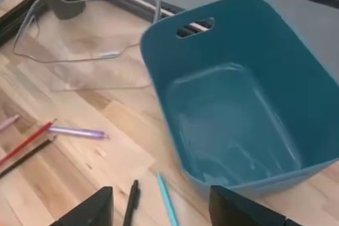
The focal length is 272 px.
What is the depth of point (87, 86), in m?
0.535
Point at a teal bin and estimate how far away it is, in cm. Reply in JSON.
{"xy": [251, 97], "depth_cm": 43.2}
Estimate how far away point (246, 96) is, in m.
0.435
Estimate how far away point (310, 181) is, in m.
0.357
